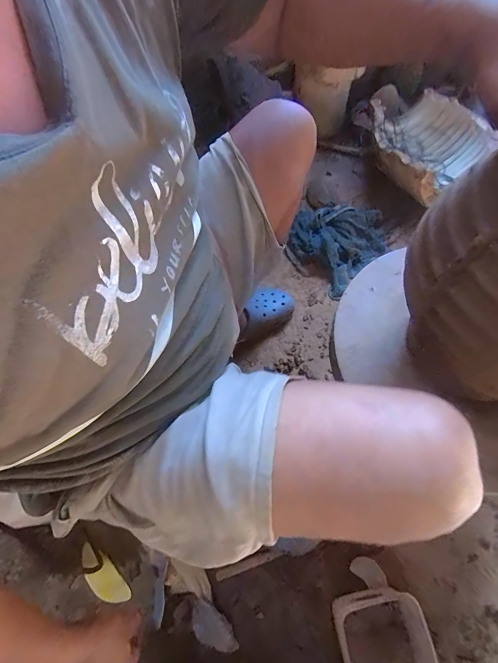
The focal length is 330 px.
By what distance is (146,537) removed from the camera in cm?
37.2

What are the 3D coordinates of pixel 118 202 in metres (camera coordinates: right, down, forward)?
(-0.080, -0.079, 0.204)

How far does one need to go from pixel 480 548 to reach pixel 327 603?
0.297 metres

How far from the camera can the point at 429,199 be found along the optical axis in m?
0.905

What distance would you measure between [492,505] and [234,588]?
515 millimetres

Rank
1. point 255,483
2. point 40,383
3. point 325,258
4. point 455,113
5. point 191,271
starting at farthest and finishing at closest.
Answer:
point 455,113 > point 325,258 > point 191,271 > point 255,483 > point 40,383

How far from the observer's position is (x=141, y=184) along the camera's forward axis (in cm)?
21.7

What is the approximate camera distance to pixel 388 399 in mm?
280

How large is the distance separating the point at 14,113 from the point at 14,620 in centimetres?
45.6

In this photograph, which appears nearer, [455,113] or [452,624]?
[452,624]

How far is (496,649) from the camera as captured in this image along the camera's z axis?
54.8cm

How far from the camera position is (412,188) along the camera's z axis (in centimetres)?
92.3

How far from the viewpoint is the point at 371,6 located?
48.3 centimetres

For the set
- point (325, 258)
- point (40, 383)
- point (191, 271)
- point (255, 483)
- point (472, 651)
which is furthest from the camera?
point (325, 258)

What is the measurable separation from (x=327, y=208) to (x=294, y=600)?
35.88 inches

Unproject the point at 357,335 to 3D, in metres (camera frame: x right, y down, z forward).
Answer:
(0.169, 0.006, 0.520)

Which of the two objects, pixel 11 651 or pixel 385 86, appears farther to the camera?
pixel 385 86

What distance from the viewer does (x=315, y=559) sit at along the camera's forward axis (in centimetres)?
61.9

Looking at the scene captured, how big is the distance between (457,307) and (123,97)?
1.039ft

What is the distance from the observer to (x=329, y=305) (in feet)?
2.855

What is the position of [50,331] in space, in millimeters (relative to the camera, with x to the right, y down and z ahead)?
(-104, 0, 175)

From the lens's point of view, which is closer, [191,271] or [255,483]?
[255,483]

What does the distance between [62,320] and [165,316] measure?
0.091 metres
